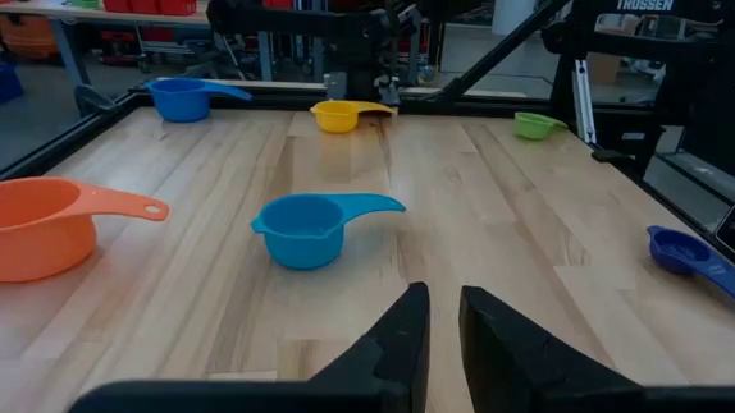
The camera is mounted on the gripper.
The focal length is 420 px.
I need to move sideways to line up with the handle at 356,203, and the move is 6.2 centimeters left.
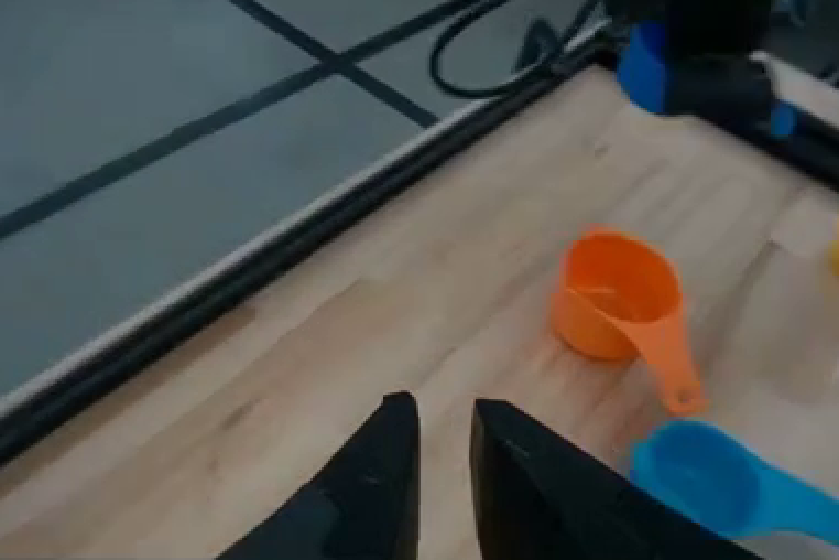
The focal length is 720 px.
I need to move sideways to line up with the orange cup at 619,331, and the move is 14.5 centimeters right.
